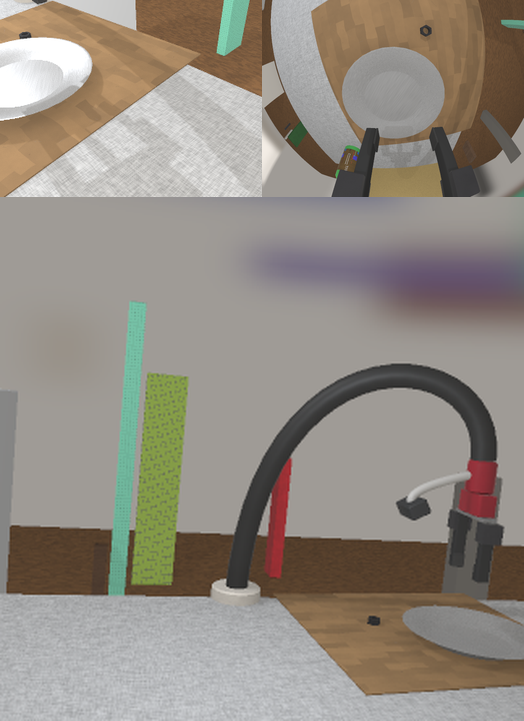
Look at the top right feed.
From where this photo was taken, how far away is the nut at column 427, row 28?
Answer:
Roughly 0.151 m
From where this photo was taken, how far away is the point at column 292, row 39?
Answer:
Roughly 0.150 m
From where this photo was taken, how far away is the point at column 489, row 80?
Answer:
Roughly 1.028 m
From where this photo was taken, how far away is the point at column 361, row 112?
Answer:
Roughly 0.238 m
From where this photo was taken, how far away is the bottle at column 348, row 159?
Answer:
Roughly 0.281 m
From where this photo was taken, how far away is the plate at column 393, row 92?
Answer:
Roughly 0.218 m
